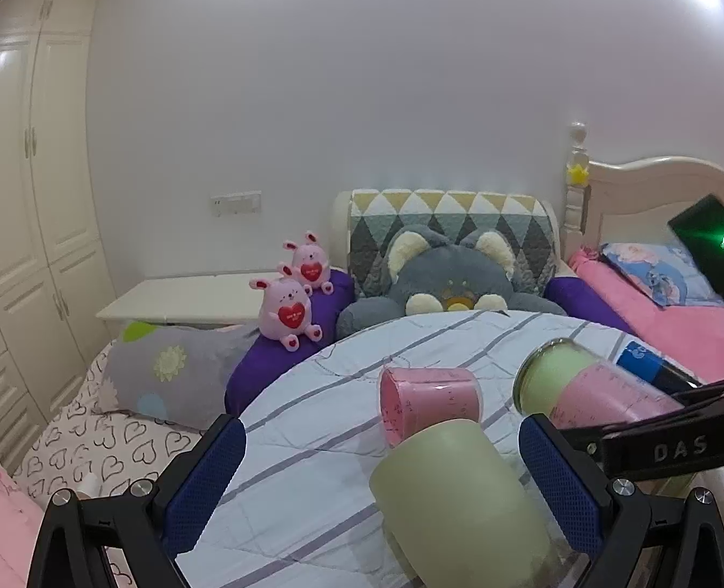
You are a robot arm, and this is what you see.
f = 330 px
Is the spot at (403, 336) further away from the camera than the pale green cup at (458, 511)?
Yes.
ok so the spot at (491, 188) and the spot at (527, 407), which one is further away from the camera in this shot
The spot at (491, 188).
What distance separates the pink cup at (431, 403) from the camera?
20.8 cm.
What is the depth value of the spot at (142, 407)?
80.8 cm.
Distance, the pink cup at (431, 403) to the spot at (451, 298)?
66.4 cm.
